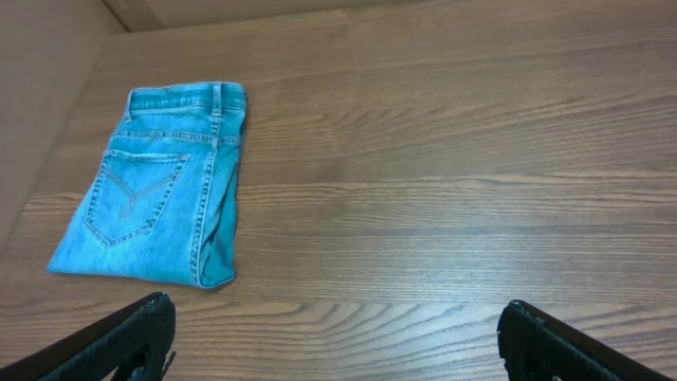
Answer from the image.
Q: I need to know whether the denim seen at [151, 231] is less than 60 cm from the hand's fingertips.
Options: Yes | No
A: Yes
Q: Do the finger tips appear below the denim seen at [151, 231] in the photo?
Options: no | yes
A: yes
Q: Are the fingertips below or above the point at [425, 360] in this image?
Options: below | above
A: above
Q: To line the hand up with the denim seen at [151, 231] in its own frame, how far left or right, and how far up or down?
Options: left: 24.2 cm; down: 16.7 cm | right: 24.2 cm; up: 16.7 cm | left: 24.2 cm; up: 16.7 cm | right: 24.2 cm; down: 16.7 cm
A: left: 24.2 cm; down: 16.7 cm
